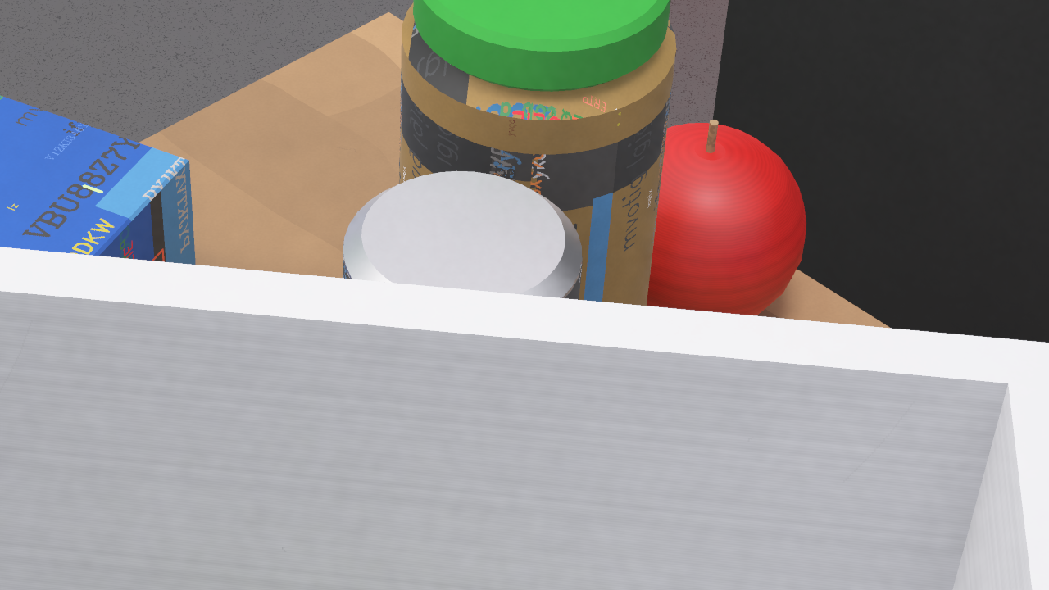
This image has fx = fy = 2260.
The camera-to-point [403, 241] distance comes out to 50 cm.
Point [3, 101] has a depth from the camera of 63 cm.
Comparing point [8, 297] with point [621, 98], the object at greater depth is point [621, 98].
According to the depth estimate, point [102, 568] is 48 cm from the camera.
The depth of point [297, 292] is 43 cm.
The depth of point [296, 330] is 43 cm.
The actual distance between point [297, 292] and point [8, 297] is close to 5 cm.
